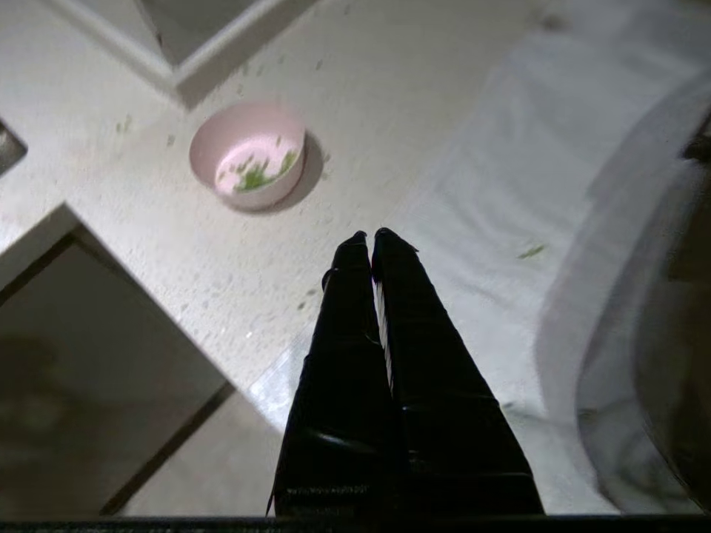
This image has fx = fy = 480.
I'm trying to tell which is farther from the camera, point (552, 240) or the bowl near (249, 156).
The bowl near (249, 156).

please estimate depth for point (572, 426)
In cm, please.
About 36.2 cm.

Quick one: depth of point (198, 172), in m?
About 0.475 m.

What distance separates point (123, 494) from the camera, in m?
About 1.035 m.

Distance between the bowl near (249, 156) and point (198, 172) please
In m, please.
About 0.064 m.

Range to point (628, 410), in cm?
About 24.5 cm.

